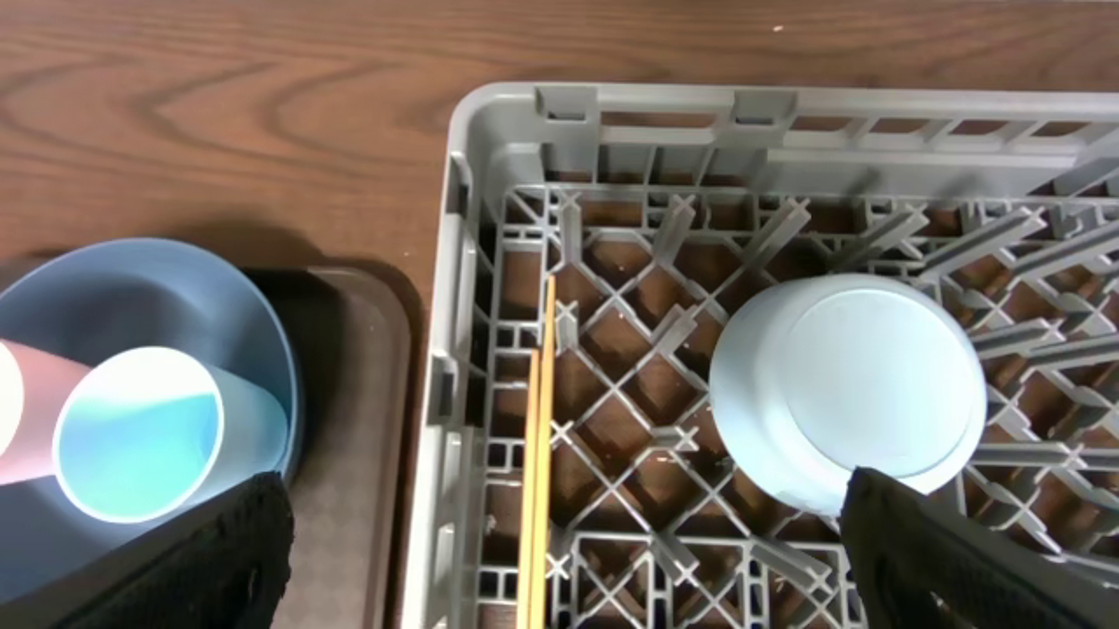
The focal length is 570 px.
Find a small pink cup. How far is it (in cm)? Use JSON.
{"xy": [41, 376], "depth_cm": 26.9}
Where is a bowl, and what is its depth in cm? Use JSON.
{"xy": [133, 294], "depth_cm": 34.5}
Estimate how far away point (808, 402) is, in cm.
23.6
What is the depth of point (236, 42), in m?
0.406
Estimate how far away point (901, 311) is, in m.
0.242
